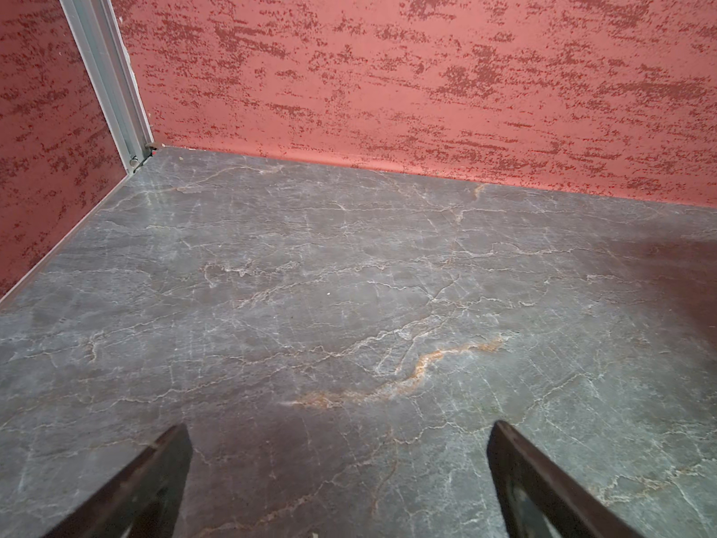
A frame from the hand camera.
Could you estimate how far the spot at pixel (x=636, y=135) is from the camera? 16.9 in
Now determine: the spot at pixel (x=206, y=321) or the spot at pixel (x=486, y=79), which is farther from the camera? The spot at pixel (x=486, y=79)
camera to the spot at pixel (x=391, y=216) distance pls 13.7 in
